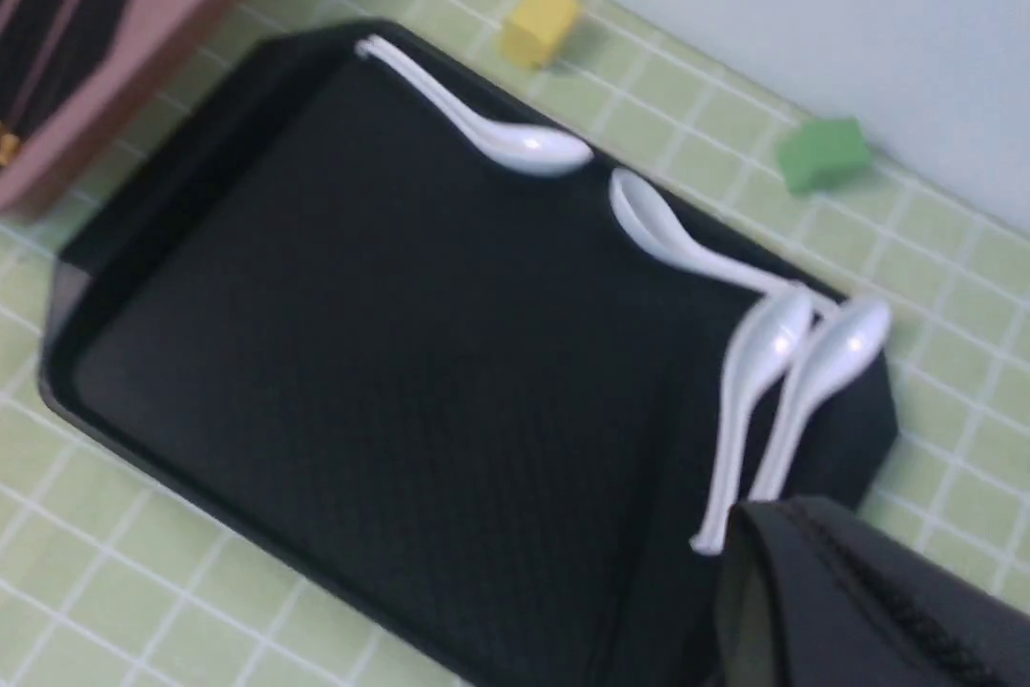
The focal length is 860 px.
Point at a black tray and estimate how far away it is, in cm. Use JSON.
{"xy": [375, 342], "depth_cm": 48.7}
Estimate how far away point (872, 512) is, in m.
0.483
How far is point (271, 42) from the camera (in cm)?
50.9
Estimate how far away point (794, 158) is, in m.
0.526
